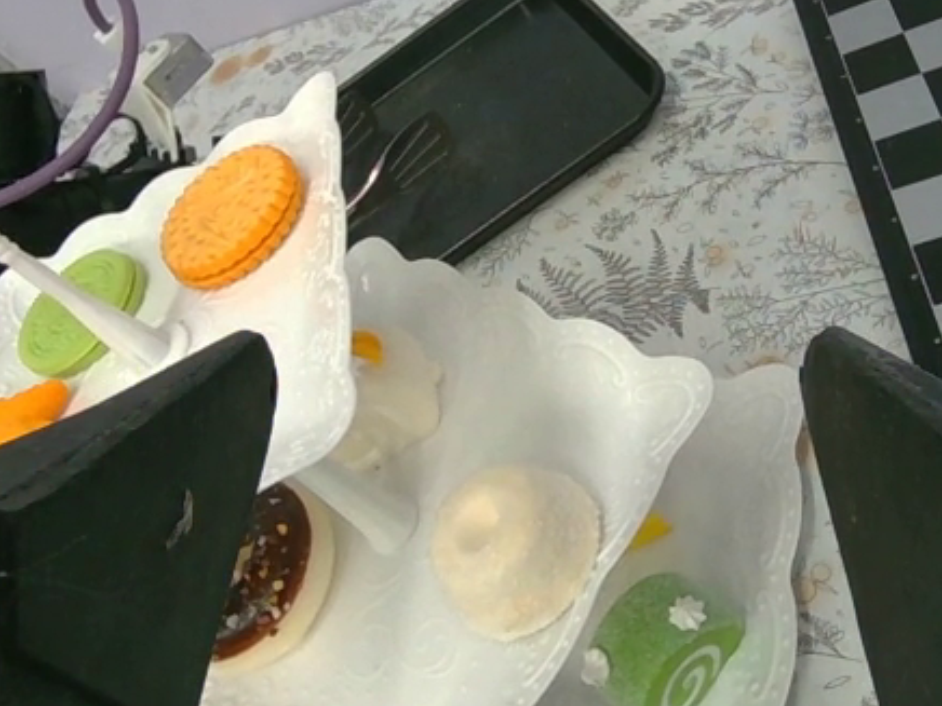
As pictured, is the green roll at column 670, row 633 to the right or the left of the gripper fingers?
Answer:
right
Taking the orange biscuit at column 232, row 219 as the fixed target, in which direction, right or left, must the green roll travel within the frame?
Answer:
left
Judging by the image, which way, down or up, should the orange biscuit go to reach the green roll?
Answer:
down
